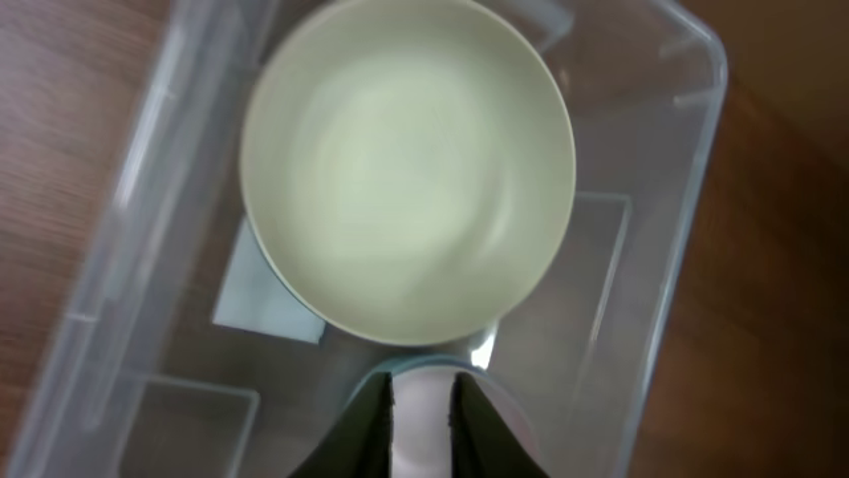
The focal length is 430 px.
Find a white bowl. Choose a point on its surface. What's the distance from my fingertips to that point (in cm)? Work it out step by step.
Where the fingertips would meet: pixel (421, 393), depth ≈ 9.5 cm
White bowl: pixel (407, 145), depth ≈ 29.1 cm
Forward = object depth − fingertip depth = 29.1 − 9.5 = 19.6 cm
Right of the fingertips ≈ -1.1 cm
Down from the fingertips ≈ -9.8 cm
Distance = √(forward² + right² + down²) = √(19.6² + (-1.1)² + (-9.8)²) = 21.9 cm
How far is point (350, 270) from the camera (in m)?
0.285
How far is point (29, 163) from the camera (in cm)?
24.0
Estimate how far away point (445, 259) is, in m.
0.307
